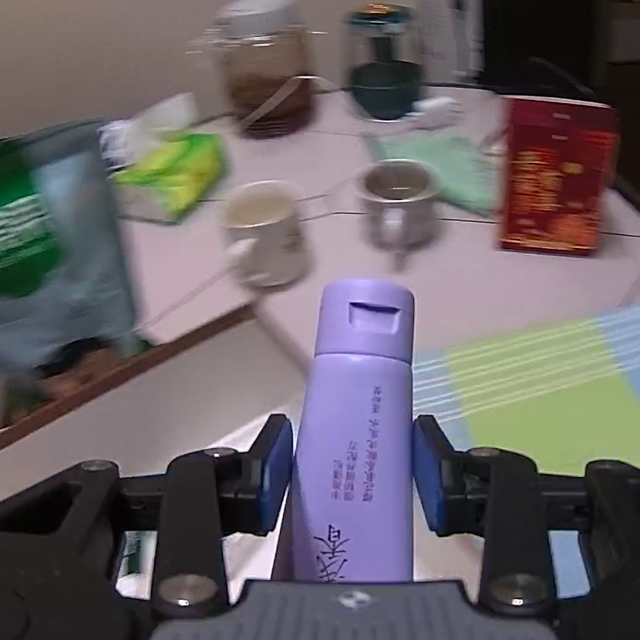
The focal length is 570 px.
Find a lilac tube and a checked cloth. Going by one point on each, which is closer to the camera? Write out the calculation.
Lilac tube: pixel (360, 413), depth ≈ 13.9 cm
Checked cloth: pixel (577, 405), depth ≈ 42.8 cm
Compare the depths: 13.9 < 42.8
Closer to the camera: lilac tube
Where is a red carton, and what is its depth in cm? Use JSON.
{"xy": [555, 178], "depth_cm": 51.2}
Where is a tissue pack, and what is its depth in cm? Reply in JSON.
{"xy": [171, 167], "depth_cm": 68.9}
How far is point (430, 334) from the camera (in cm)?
51.0
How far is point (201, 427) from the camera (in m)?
0.413
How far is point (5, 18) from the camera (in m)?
0.985
